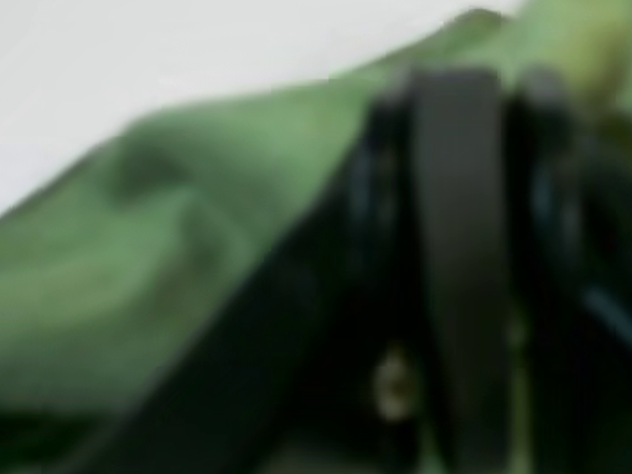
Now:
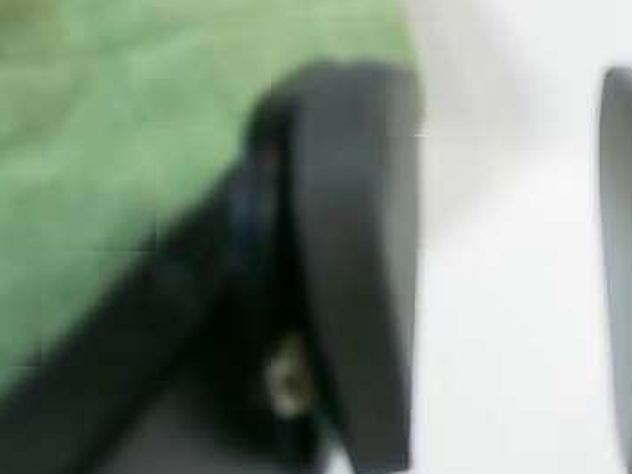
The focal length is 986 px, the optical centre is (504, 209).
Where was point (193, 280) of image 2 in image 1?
on the gripper
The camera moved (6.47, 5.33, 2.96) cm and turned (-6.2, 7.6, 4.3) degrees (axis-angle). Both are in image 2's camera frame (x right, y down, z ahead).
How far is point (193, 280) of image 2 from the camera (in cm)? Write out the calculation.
Same point in image 1: it moves with the camera, so can't triangulate
Depth by eye ≈ 8.3 cm
